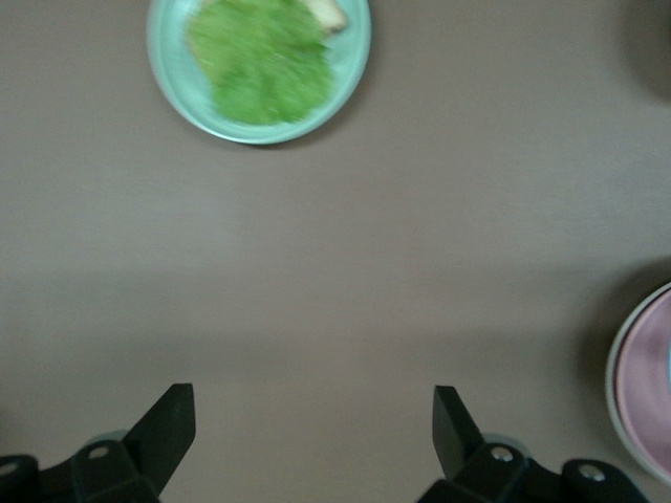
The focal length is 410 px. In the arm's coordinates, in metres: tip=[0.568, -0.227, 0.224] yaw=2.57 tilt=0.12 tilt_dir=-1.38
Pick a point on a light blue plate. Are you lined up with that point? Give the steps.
Light blue plate: pixel (185, 86)
Spot straight below the gripper: (348, 319)
Gap right in the image: about -0.147 m
Gap up in the image: about 0.224 m
Image right, in the arm's axes = (cos(yaw), sin(yaw)) = (cos(2.57), sin(2.57)) = (-0.841, 0.541)
Image up, in the arm's axes = (-sin(yaw), cos(yaw)) = (-0.541, -0.841)
Move = gap right * image right + gap up * image up = -0.147 * (-0.841, 0.541) + 0.224 * (-0.541, -0.841) = (0.002, -0.268) m
New position = tip + move = (0.568, -0.227) + (0.002, -0.268) = (0.570, -0.495) m
Length of the move = sqrt(0.002^2 + (-0.268)^2) = 0.268 m
Lined up (within 0.02 m)? 0.268 >= 0.02, so no
